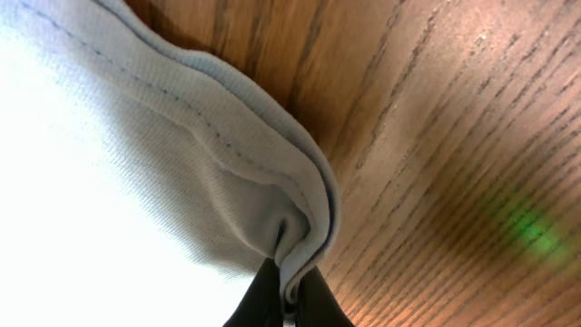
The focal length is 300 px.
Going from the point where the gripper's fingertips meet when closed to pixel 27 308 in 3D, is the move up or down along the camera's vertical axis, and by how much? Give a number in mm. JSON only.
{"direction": "down", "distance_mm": 23}

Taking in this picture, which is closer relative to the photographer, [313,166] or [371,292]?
[313,166]

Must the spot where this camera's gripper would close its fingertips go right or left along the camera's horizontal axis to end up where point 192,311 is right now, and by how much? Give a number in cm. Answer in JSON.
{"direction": "left", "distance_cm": 3.7}

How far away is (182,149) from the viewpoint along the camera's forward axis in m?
0.070

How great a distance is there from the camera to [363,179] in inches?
2.98

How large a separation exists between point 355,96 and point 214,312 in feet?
0.318

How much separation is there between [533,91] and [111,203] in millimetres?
105

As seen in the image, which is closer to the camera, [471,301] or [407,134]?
[407,134]

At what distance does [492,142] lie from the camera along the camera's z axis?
0.223 ft

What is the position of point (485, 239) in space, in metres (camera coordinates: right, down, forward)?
(0.058, 0.023, 0.086)

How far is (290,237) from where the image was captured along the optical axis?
0.269 ft

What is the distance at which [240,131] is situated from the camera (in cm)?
6.5

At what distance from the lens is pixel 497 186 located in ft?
0.247

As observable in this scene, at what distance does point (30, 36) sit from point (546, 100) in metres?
0.105

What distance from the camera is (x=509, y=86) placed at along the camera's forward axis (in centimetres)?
6.1

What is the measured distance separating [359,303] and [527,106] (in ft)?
0.270

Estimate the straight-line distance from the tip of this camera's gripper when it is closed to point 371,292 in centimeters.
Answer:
3.3

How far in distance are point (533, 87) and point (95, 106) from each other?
9.3cm

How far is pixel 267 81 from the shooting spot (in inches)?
2.43

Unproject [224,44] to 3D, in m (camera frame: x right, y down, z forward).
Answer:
(-0.012, -0.023, 0.058)

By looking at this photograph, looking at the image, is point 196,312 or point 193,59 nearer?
point 193,59

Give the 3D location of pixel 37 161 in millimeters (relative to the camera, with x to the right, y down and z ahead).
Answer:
(-62, 0, 73)

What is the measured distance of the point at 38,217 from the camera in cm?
8.4

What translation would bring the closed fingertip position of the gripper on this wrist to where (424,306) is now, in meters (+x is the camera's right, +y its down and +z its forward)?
(0.050, 0.018, 0.012)

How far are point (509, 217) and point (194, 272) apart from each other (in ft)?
0.317
